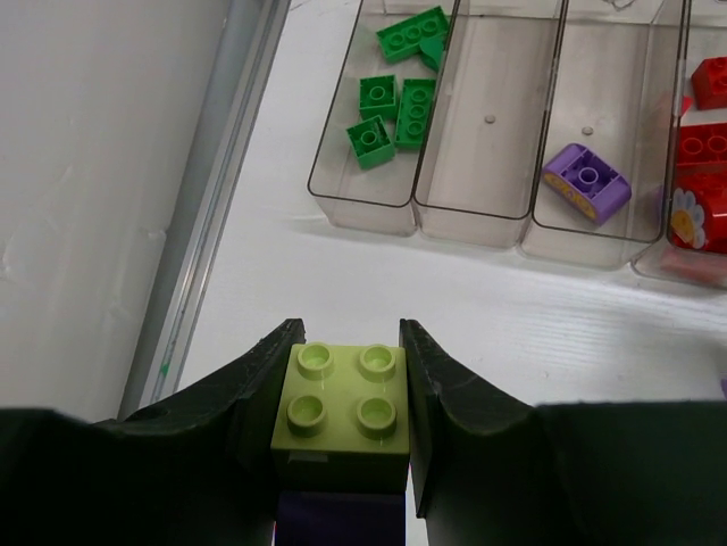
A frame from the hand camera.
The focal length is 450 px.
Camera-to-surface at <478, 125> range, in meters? The surface at <478, 125> has a depth from the camera of 0.375 metres.
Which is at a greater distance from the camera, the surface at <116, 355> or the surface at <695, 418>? In this photo, of the surface at <116, 355> and the surface at <695, 418>, the more distant one is the surface at <116, 355>.
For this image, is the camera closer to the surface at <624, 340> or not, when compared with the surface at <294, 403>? No
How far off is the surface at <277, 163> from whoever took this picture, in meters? The surface at <277, 163> sits 0.403 metres from the camera.
